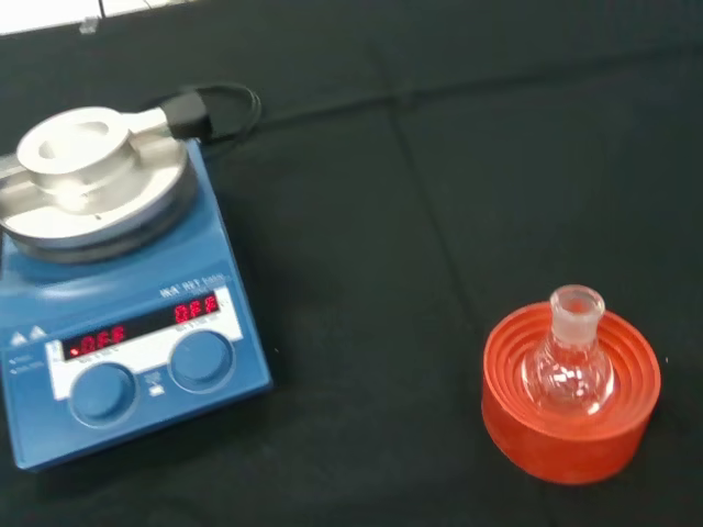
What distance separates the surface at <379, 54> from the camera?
74.9 centimetres.
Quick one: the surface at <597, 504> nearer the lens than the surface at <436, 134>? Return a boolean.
True
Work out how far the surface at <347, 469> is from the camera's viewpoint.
40.3 centimetres.
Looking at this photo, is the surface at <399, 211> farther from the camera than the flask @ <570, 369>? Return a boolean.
True
